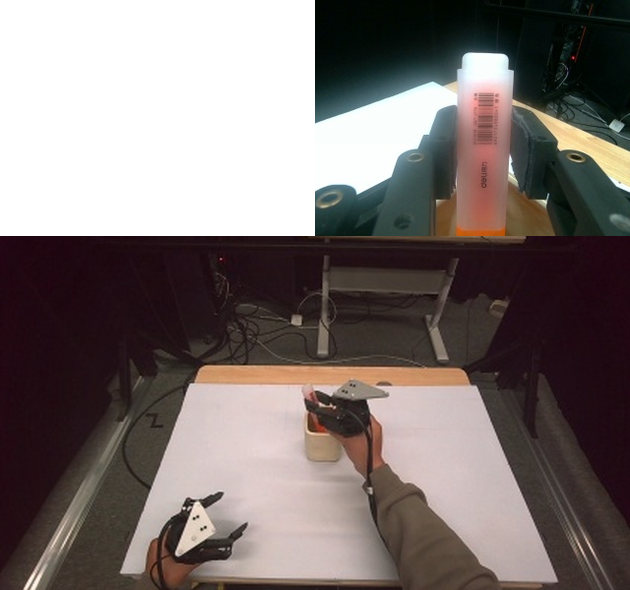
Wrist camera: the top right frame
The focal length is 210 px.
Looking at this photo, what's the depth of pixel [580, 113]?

162.6 cm

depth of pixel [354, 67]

82.3 cm

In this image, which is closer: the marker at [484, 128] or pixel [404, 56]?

The marker at [484, 128]

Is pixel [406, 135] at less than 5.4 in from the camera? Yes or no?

No

